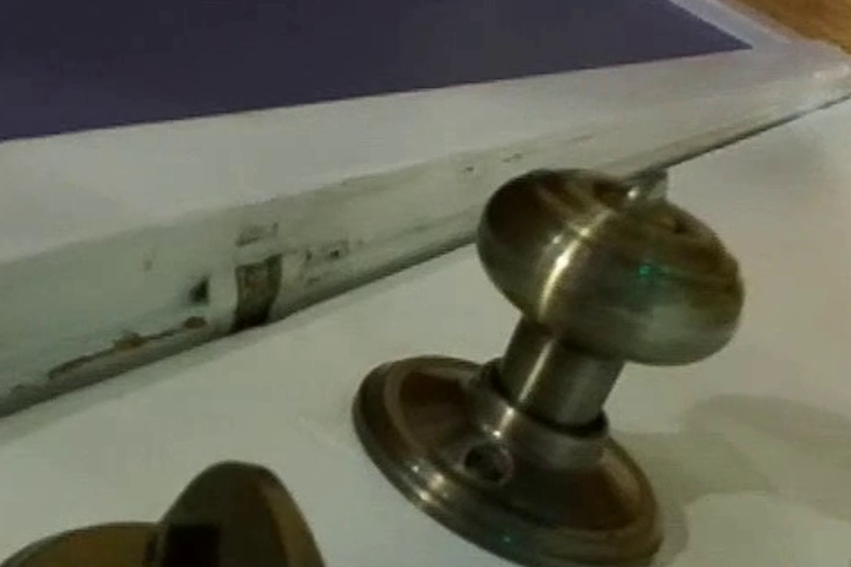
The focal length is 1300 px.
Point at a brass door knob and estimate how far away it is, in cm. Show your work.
Pixel: (611, 269)
Opposite edges: (462, 535), (686, 213)
Apparent size = √((686 - 462)² + (535 - 213)²) = 392 px
Actual size ≈ 7.2 cm
Distance = focal length × actual size / apparent size = 1300 × 7.2 / 392 = 23.9 cm
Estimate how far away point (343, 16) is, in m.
0.548
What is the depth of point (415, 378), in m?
0.268
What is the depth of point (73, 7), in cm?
41.3
